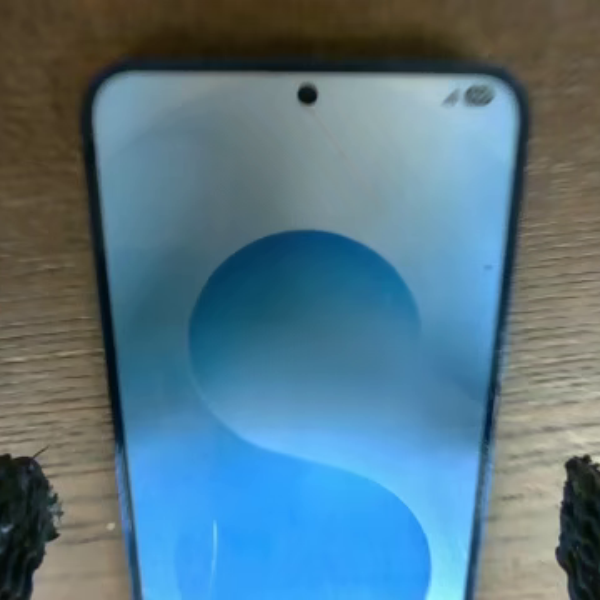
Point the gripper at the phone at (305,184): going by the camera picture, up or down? up
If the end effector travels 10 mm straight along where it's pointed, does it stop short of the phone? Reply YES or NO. YES.
